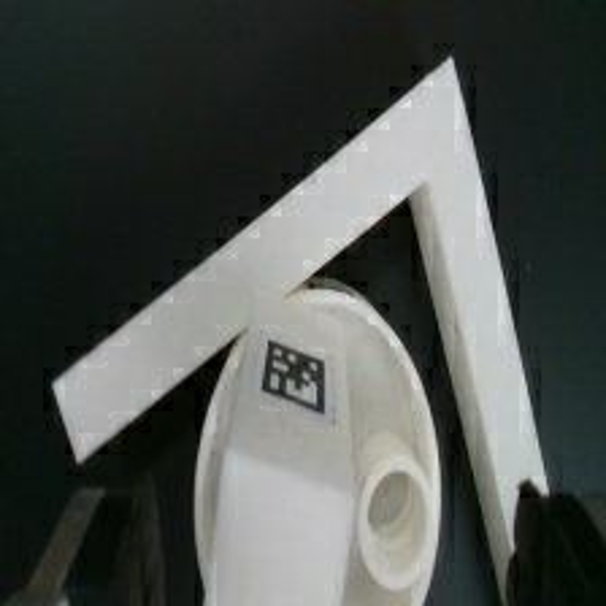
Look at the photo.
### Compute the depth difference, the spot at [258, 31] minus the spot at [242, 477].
3.1in

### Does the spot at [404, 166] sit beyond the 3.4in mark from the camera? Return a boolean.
true

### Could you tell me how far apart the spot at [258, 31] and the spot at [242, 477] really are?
4.8in

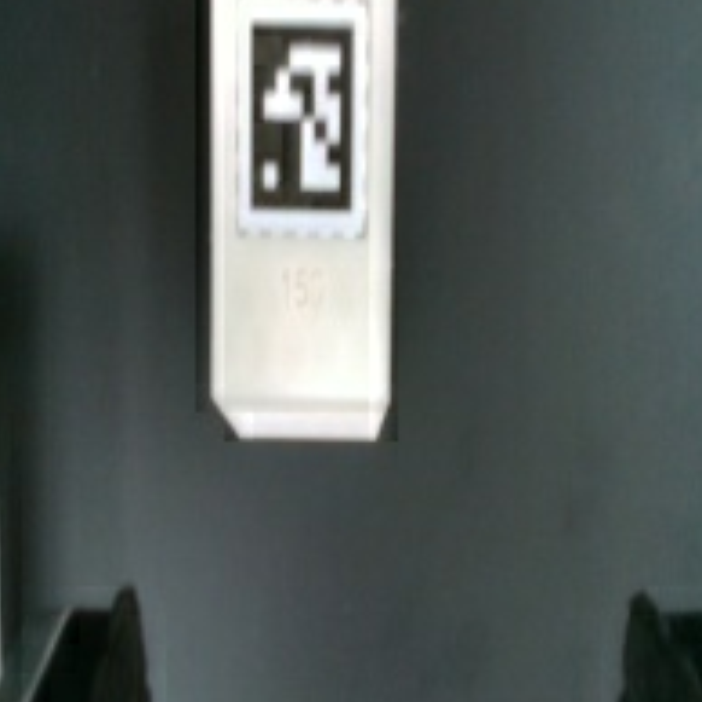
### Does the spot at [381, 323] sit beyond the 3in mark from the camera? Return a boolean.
true

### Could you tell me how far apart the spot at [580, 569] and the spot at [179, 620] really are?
4.1in

